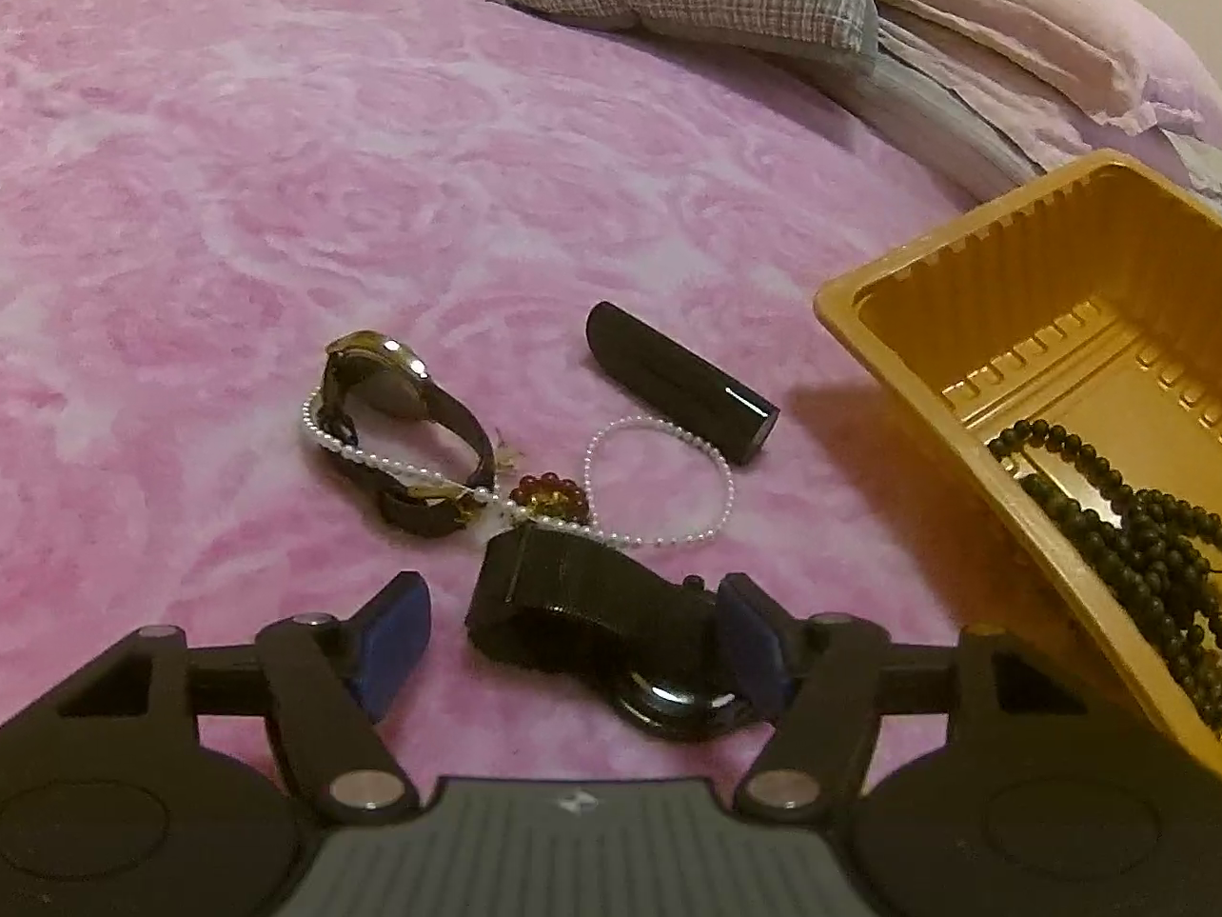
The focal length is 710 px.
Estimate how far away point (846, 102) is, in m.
0.599
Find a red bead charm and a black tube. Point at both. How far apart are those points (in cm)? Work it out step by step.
Red bead charm: pixel (548, 494), depth ≈ 19.6 cm
Black tube: pixel (681, 383), depth ≈ 23.8 cm
Difference across the image ≈ 5.4 cm
Depth difference = 23.8 - 19.6 = 4.2 cm
Straight-line distance = sqrt(difference across the image^2 + depth difference^2) = sqrt(5.4^2 + 4.2^2) = 6.8 cm
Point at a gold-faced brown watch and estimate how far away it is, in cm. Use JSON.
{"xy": [396, 421], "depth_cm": 21.3}
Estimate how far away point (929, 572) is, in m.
0.204
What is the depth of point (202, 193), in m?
0.293
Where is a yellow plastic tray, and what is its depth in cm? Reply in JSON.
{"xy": [1072, 345], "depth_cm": 26.5}
